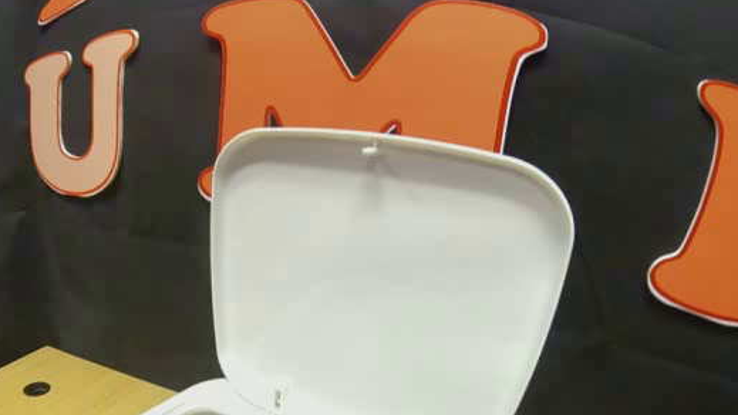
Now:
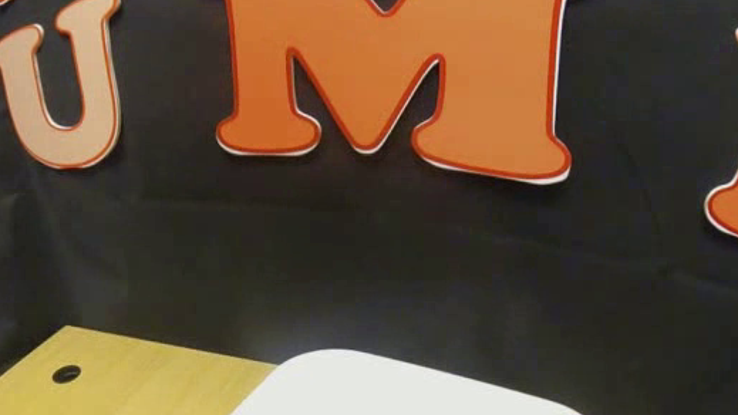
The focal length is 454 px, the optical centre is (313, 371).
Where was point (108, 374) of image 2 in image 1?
[76, 395]
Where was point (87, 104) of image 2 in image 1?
[95, 137]
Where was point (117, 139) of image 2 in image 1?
[115, 175]
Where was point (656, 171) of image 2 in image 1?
[602, 237]
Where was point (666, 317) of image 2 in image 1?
[609, 387]
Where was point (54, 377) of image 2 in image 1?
[25, 390]
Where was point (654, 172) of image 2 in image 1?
[601, 239]
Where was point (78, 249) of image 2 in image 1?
[68, 273]
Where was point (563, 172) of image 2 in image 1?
hidden
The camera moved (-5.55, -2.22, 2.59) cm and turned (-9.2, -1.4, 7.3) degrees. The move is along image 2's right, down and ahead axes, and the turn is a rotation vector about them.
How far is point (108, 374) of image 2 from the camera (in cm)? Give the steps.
In image 1: (76, 395)
Lens distortion: too large to triangulate
Depth by eye ≈ 69.9 cm
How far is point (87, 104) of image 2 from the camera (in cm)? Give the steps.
In image 1: (95, 137)
Lens distortion: too large to triangulate
Depth by eye ≈ 43.2 cm
